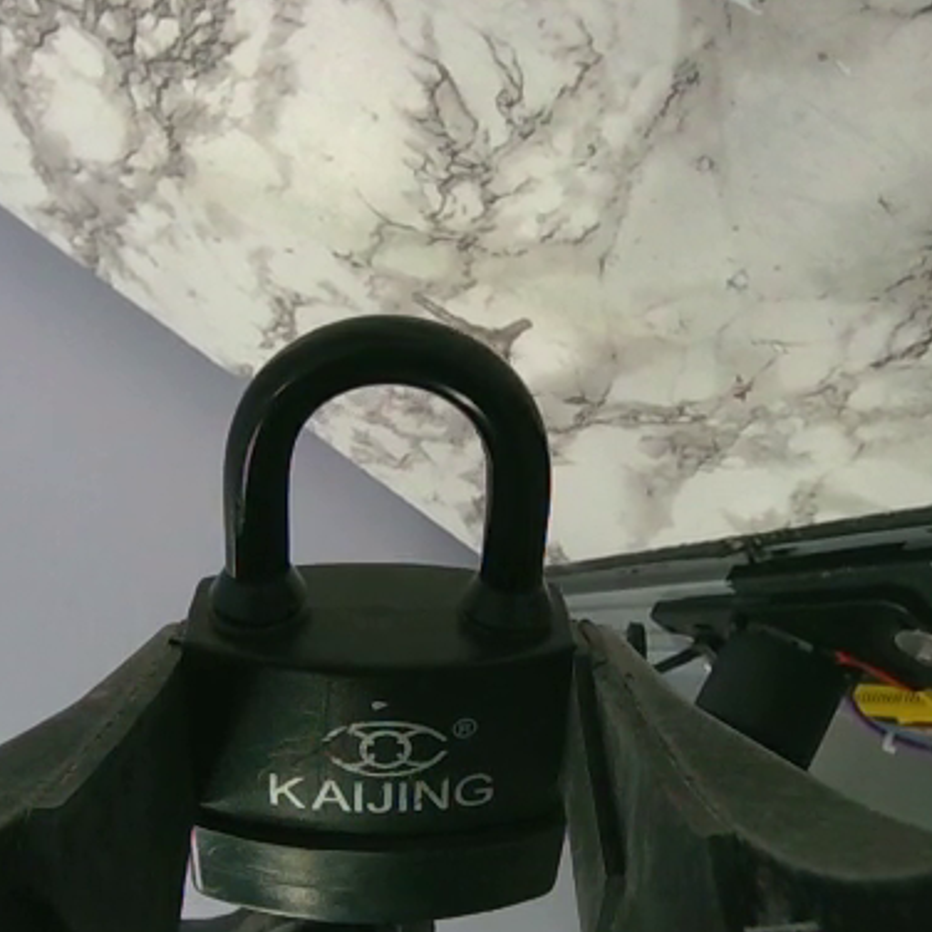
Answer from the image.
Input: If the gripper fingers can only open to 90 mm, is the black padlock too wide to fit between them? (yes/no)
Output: no
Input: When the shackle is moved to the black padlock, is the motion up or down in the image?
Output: down
